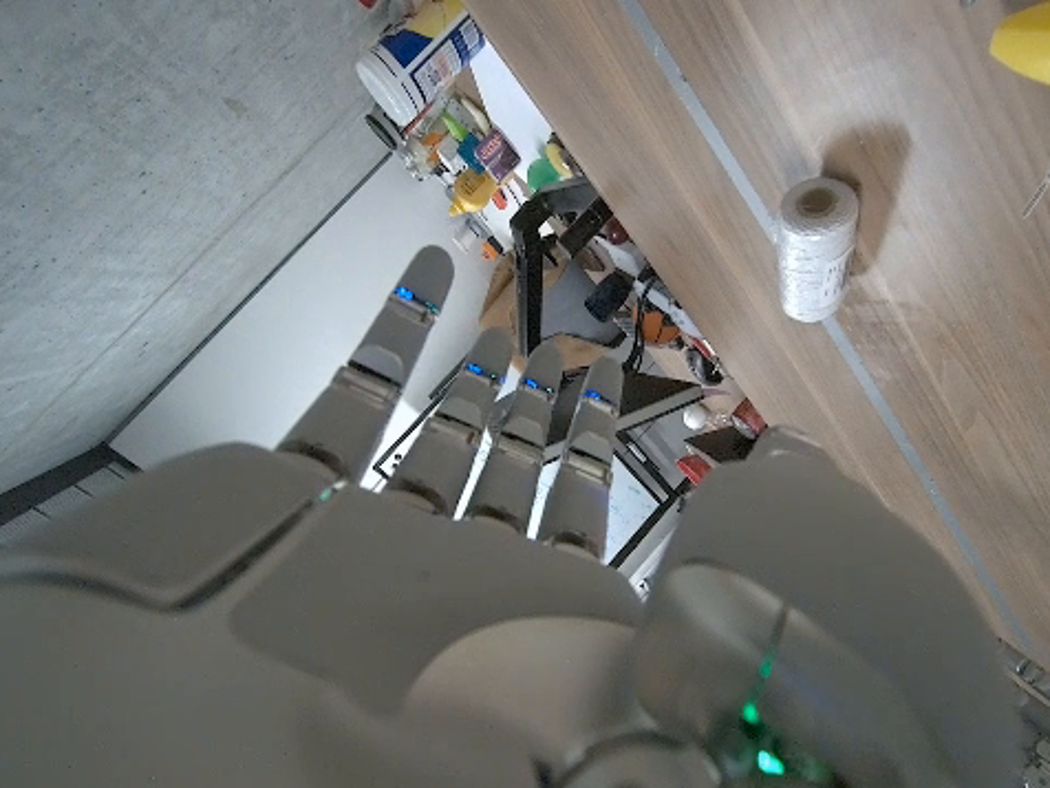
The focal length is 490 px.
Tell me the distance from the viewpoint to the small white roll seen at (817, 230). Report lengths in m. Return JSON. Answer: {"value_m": 0.321}
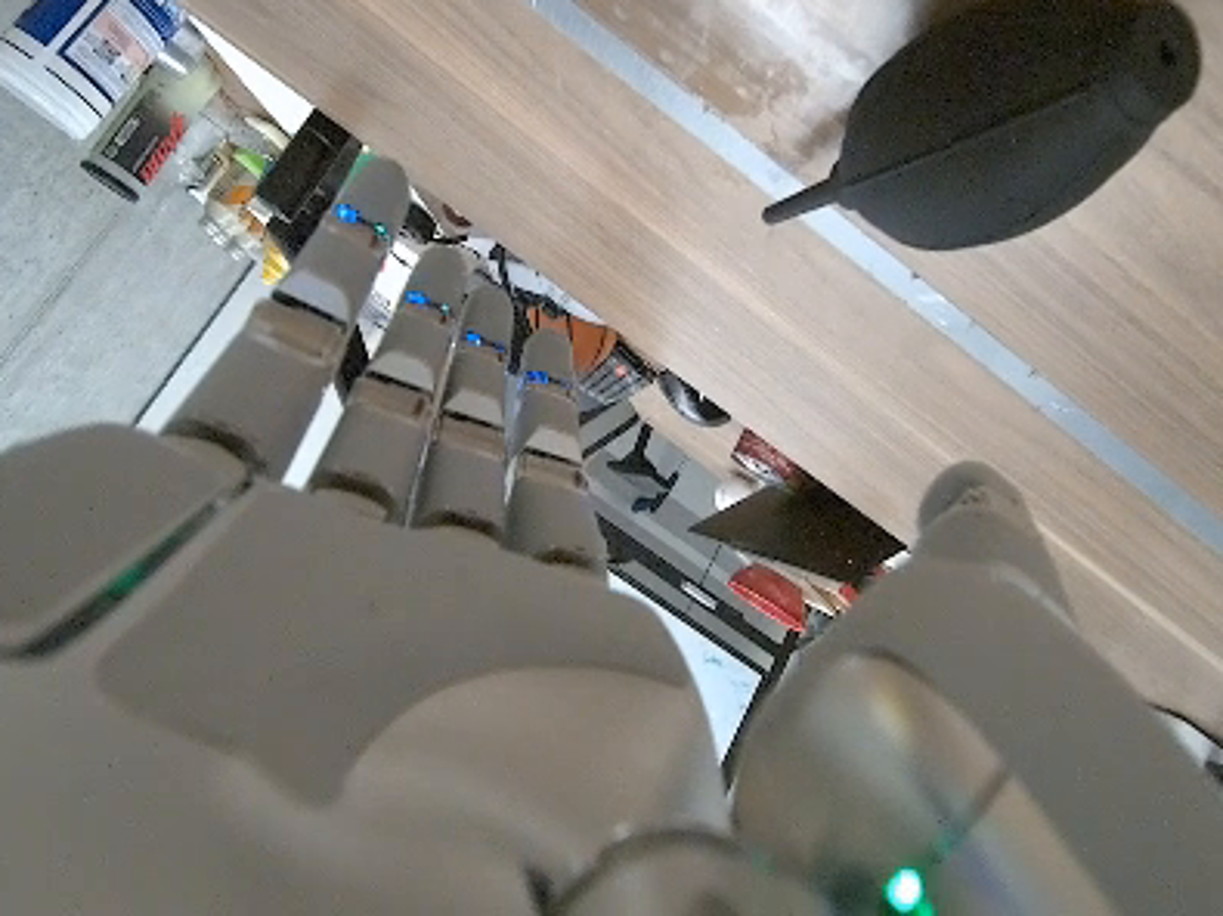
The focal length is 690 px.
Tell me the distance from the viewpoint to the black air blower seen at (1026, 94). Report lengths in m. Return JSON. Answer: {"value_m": 0.136}
